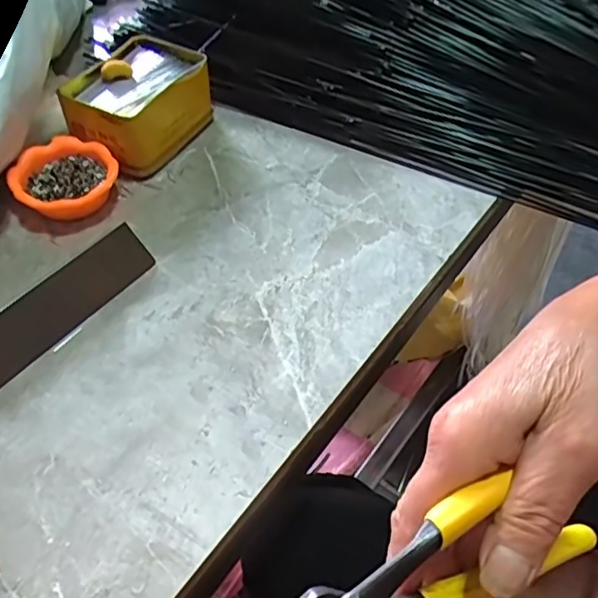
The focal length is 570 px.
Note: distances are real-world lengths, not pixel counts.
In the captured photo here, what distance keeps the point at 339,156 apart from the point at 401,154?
0.180ft

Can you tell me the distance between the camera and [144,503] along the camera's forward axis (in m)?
0.31

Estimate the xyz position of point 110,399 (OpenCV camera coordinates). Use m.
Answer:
(-0.114, 0.060, 0.347)

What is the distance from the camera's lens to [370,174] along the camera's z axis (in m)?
0.50

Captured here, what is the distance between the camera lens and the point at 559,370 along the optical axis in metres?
0.22

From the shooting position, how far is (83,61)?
23.35 inches

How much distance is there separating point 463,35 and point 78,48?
400 millimetres

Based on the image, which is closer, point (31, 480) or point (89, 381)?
point (31, 480)

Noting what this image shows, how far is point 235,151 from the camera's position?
50.9cm

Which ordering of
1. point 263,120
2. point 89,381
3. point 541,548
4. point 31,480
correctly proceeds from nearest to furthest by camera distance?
1. point 541,548
2. point 31,480
3. point 89,381
4. point 263,120

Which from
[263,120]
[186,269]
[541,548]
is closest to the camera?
[541,548]

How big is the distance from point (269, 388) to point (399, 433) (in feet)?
2.33

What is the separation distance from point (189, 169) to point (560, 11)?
43.8 cm

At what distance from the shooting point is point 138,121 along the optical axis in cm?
45.0

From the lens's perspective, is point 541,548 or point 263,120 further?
point 263,120

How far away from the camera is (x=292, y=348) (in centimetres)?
37.2

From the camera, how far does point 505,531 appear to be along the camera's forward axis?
214 mm

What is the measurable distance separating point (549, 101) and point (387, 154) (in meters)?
0.16

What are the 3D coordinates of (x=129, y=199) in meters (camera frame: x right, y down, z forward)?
(-0.136, -0.079, 0.459)

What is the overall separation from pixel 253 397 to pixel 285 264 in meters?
0.11

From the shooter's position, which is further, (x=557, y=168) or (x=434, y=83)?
(x=434, y=83)

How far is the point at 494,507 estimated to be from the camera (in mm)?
219

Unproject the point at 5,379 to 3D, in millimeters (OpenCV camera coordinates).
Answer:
(-180, 50, 351)
